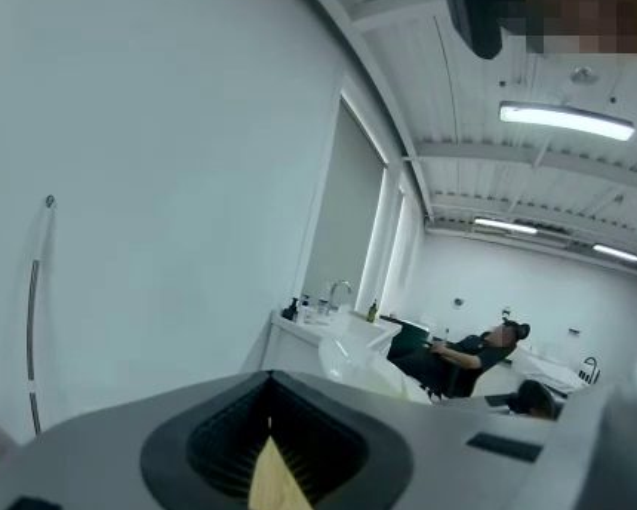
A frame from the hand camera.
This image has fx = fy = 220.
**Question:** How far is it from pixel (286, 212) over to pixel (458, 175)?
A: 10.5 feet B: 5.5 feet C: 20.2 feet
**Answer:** A: 10.5 feet

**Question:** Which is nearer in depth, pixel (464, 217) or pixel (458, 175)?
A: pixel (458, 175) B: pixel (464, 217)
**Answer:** A: pixel (458, 175)

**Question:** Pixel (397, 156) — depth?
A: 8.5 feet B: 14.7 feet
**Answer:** A: 8.5 feet

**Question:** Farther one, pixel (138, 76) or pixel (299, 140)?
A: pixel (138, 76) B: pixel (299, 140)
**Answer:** B: pixel (299, 140)

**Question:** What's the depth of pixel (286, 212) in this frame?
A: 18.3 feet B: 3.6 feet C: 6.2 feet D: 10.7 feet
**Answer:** B: 3.6 feet

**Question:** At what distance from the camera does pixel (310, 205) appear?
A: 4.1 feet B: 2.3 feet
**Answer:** A: 4.1 feet

